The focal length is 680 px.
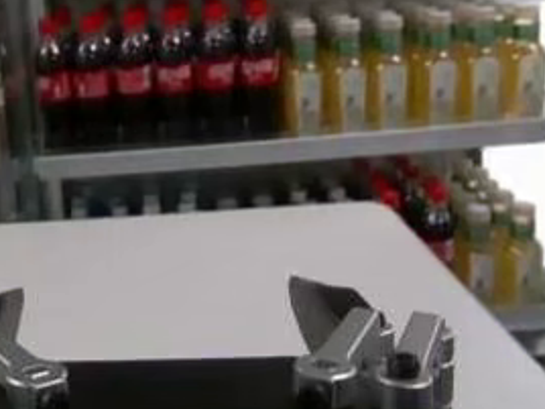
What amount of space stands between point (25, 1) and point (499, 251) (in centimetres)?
93.2

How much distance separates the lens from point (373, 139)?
1.18 metres

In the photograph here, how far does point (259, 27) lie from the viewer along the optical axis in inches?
44.57

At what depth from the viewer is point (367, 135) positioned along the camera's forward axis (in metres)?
1.18

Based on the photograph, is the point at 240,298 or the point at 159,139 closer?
the point at 240,298

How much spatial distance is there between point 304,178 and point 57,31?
57.4cm

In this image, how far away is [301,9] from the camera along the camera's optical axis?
1377 mm

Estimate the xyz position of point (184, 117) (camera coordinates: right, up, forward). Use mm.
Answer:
(-155, 152, 1163)

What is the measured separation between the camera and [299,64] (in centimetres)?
115.3

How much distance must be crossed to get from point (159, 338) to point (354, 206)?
0.904 ft

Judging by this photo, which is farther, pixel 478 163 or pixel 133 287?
pixel 478 163

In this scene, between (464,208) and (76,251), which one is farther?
(464,208)

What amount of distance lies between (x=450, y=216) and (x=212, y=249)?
78.1 cm

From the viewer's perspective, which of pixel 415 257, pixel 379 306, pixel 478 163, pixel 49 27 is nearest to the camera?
pixel 379 306

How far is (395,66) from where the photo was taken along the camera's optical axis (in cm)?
116.0

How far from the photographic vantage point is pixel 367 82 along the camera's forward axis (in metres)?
1.18

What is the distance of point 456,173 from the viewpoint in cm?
141.4

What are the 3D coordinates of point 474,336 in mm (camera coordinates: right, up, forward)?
(123, -81, 459)

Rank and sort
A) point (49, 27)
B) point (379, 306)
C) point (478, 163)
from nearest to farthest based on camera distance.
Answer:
point (379, 306)
point (49, 27)
point (478, 163)

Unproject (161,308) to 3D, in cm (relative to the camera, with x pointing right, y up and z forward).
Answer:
(-8.0, -7.4, 48.4)

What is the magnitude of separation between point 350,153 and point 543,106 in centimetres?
32.9

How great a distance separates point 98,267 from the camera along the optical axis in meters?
0.55

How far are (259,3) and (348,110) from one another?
240 mm
